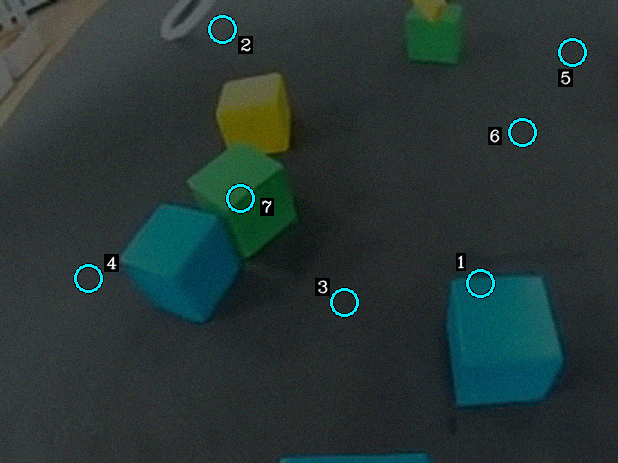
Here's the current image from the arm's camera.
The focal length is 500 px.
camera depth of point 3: 7 inches
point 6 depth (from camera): 9 inches
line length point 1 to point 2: 13 inches
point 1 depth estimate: 6 inches
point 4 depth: 9 inches
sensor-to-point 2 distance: 15 inches
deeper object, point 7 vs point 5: point 5
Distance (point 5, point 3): 10 inches
